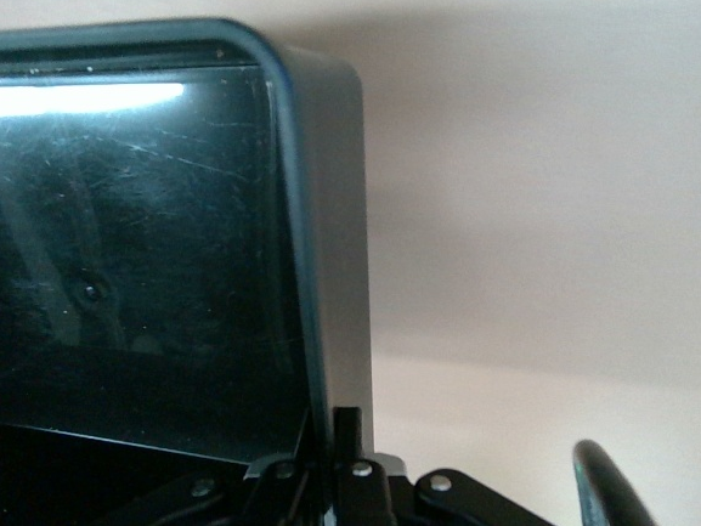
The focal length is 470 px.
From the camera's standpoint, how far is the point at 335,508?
0.10 m

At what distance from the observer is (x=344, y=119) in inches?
5.43

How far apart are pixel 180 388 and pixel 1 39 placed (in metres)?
0.18

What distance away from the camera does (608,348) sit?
1.191 feet

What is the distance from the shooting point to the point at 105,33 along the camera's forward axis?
0.371 ft

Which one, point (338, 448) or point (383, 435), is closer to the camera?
point (338, 448)

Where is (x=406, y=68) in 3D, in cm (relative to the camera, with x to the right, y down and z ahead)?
(3.6, -12.7, 30.4)

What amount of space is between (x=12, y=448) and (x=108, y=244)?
155mm

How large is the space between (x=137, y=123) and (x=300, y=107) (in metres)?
0.12

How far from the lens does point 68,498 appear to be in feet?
0.84

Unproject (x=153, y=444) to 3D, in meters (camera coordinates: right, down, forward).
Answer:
(-0.115, 0.106, 0.277)

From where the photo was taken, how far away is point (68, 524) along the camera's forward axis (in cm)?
24.4

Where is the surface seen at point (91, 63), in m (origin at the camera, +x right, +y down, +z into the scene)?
(-0.087, -0.067, 0.158)

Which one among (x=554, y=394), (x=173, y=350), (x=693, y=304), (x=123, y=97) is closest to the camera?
(x=123, y=97)

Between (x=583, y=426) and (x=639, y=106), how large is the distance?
276 mm

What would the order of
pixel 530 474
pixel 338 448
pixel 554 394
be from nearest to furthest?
pixel 338 448, pixel 554 394, pixel 530 474

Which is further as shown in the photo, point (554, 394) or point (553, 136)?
point (554, 394)

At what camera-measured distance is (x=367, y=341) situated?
173 mm

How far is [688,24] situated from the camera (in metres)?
0.25

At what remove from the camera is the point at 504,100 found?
29.6 cm

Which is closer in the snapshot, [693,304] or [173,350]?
[173,350]

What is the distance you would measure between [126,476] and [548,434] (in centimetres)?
34.7

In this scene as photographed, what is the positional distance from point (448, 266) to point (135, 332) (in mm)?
227
